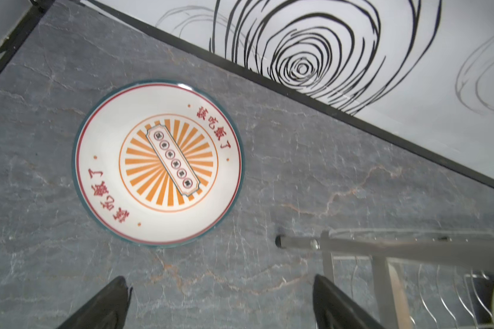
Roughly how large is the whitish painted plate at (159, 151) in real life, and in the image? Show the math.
Real size ~ 19.9 cm
Edges: (73, 153), (242, 173)
Size in the image = sqrt((242 - 73)**2 + (173 - 153)**2) = 170 px
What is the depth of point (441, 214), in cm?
35.6
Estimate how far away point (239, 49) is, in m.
0.339
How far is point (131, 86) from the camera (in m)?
0.259
